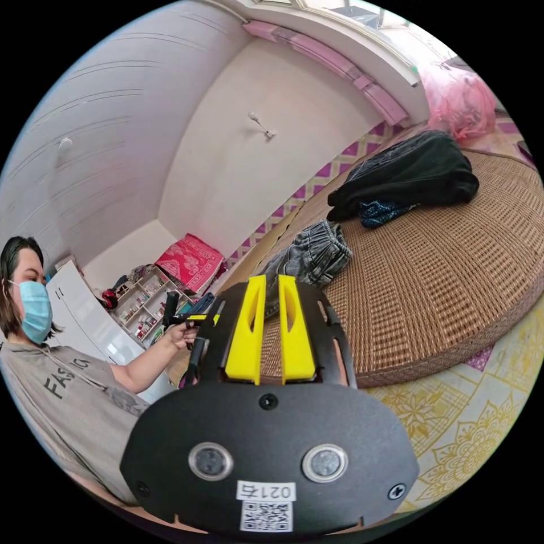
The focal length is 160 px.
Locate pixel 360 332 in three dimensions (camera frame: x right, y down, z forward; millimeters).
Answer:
(143, 96, 228)

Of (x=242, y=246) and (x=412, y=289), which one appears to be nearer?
(x=412, y=289)

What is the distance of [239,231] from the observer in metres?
3.107

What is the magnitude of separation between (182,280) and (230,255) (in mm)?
1177

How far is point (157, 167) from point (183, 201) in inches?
38.65

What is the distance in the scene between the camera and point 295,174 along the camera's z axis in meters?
2.100

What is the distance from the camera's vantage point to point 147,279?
2.913 meters

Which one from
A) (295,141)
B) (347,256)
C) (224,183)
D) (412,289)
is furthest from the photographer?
(224,183)

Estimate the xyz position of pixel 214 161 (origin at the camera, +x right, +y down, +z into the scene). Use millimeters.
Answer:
(-1016, -1955, 2366)

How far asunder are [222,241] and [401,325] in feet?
11.718

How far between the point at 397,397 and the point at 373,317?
135mm

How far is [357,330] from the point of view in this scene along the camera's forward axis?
0.235 meters

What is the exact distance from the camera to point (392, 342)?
17.1 centimetres

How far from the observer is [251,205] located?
2.676 meters

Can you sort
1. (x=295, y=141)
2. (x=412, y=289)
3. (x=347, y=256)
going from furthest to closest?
(x=295, y=141) → (x=347, y=256) → (x=412, y=289)

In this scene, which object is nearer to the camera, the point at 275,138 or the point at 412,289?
the point at 412,289

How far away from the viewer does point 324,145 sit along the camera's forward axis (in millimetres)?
1703

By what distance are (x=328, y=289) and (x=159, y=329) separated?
353.6 cm

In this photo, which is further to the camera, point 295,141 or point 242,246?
point 242,246

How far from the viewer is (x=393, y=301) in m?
0.217

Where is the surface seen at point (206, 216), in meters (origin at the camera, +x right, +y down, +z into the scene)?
(-1.390, -1.181, 3.154)

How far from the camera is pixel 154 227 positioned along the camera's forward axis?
3605 millimetres

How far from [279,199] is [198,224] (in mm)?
2014
